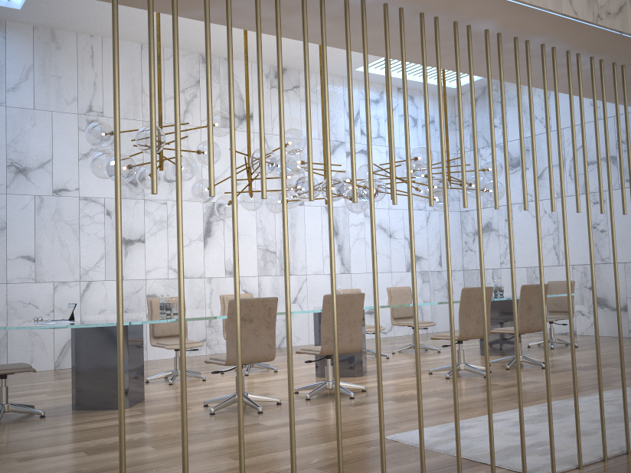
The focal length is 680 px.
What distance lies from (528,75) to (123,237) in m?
7.73

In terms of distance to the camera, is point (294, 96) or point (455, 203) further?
point (455, 203)

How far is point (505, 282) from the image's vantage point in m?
13.5

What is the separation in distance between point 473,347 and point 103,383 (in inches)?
245

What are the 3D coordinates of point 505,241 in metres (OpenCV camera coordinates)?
(3.78, 0.10, 13.54)

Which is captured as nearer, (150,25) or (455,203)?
(150,25)

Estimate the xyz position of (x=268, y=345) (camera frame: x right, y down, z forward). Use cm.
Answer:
(-42, 98, 608)

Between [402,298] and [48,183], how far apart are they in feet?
17.6

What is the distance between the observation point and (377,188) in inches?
311

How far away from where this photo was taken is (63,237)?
9.84 metres

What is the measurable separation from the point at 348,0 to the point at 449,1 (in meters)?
0.60

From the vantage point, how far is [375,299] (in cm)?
313

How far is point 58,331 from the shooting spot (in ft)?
31.9

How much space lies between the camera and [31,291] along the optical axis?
376 inches

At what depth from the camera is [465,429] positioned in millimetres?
4861

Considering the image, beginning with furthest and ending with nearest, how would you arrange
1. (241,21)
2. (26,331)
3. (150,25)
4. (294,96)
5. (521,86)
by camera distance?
(521,86)
(294,96)
(26,331)
(241,21)
(150,25)

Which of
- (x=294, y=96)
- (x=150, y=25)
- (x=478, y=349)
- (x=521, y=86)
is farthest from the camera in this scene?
(x=521, y=86)

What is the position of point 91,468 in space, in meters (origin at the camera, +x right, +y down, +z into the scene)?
(-1.41, 1.45, 4.25)

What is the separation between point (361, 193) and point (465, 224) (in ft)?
24.0

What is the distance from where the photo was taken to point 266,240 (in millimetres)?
11774

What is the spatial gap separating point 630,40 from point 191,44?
26.3ft

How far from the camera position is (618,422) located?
4.96 meters

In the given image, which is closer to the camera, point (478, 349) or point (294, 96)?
point (478, 349)
